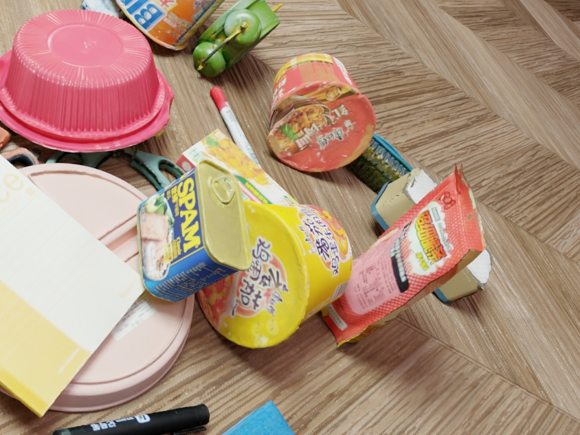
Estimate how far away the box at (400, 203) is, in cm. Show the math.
Edges: (391, 181), (476, 292)
Actual size across the line of sight ≈ 18.2 cm
Size in the image = sqrt((476 - 391)^2 + (292 - 181)^2) = 140 px
Focal length ≈ 630 px
Distance from the camera = focal length * actual size / size in the image = 630 * 18.2 / 140 = 81.9 cm
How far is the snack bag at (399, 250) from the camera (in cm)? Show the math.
Edges: (331, 332), (475, 203)
Actual size across the line of sight ≈ 19.8 cm
Size in the image = sqrt((475 - 331)^2 + (332 - 203)^2) = 193 px
Distance from the camera = focal length * actual size / size in the image = 630 * 19.8 / 193 = 64.6 cm
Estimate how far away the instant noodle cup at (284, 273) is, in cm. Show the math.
Edges: (313, 206), (243, 346)
Actual size across the line of sight ≈ 15.4 cm
Size in the image = sqrt((313 - 243)^2 + (346 - 206)^2) = 157 px
Distance from the camera = focal length * actual size / size in the image = 630 * 15.4 / 157 = 61.8 cm
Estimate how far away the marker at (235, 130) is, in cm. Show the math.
Edges: (216, 85), (255, 163)
Actual size across the line of sight ≈ 11.1 cm
Size in the image = sqrt((255 - 216)^2 + (163 - 85)^2) = 87 px
Distance from the camera = focal length * actual size / size in the image = 630 * 11.1 / 87 = 80.4 cm
